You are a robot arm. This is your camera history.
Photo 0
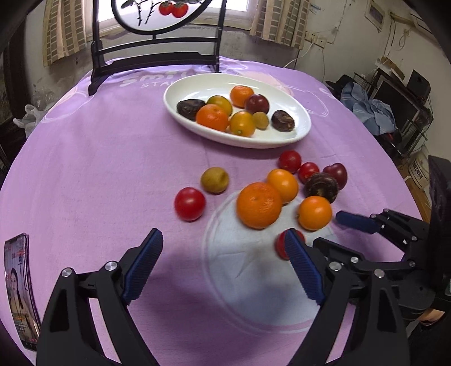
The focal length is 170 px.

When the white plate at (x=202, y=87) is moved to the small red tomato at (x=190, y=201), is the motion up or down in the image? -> down
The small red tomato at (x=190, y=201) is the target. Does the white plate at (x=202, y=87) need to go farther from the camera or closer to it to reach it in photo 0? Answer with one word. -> closer
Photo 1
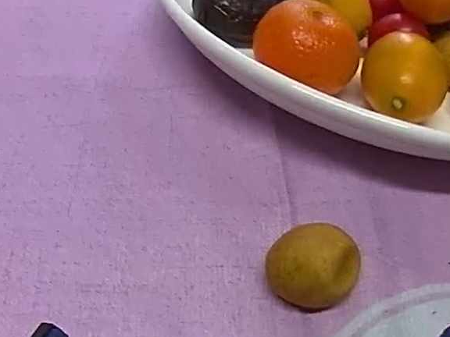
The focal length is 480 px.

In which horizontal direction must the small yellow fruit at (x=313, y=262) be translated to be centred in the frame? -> left
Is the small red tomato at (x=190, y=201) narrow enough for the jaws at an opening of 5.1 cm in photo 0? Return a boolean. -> true
